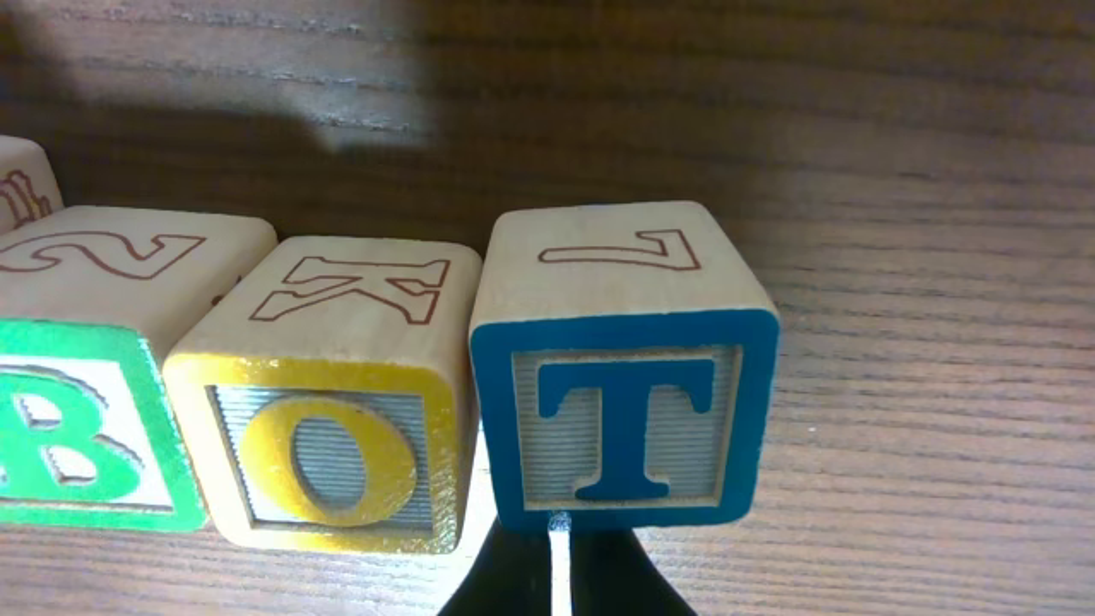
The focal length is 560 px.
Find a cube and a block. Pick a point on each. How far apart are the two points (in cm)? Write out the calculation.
Cube: pixel (317, 373), depth ≈ 5.5 cm
Block: pixel (115, 274), depth ≈ 6.2 cm
Difference in the image plane ≈ 2.8 cm
Depth difference = 6.2 - 5.5 = 0.7 cm
Distance = √(difference in the image plane² + depth difference²) = √(2.8² + 0.7²) = 2.9 cm
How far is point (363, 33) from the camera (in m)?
0.07
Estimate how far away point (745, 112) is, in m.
0.07
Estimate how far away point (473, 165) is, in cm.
7.6
